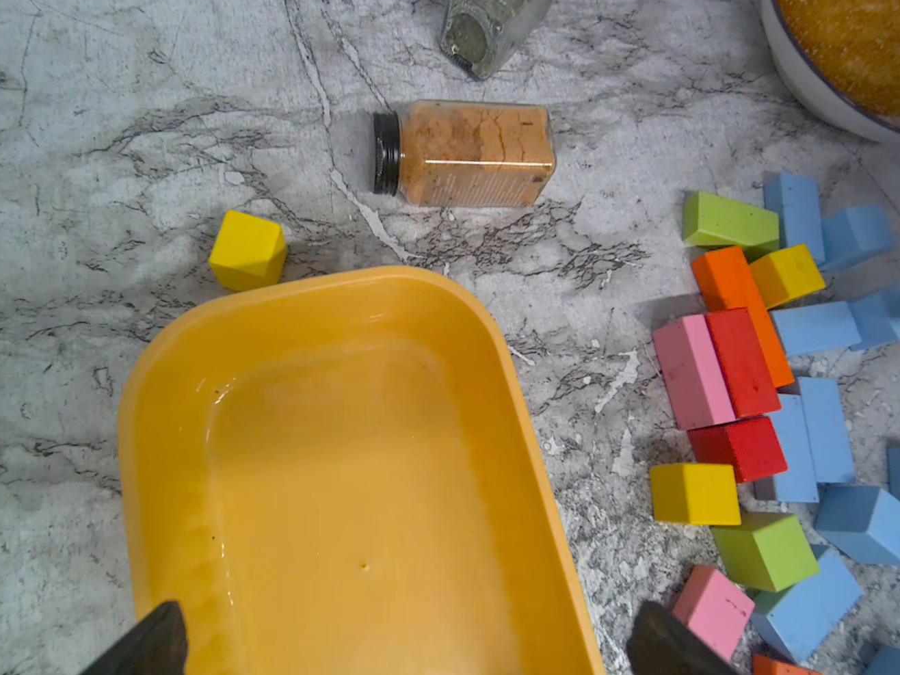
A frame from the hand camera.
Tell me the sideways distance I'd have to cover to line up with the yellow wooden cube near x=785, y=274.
9.2 in to the right

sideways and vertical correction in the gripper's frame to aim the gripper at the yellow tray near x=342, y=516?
1.2 in to the left, 3.4 in down

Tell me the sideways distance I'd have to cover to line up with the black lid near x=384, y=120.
0.3 in to the left

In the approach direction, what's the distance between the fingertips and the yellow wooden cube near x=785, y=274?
8.3 in

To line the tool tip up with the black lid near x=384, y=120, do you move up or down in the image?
up

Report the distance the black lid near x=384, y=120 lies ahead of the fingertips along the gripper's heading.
8.6 in

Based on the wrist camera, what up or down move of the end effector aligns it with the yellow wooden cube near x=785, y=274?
0.3 in up

